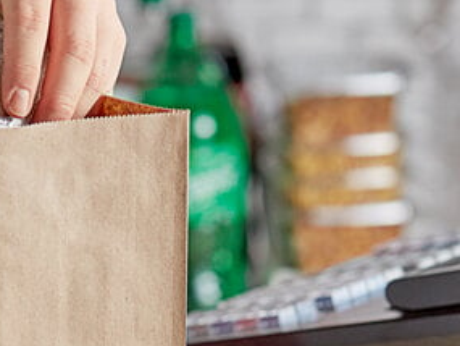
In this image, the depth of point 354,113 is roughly 2.39 metres.
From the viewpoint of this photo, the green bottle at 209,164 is 2.23 metres away.
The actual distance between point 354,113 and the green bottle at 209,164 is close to 0.22 metres.
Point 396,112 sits 2.41 metres from the camera.
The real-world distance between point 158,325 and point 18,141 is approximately 0.12 metres.
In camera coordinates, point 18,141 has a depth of 1.34 metres.
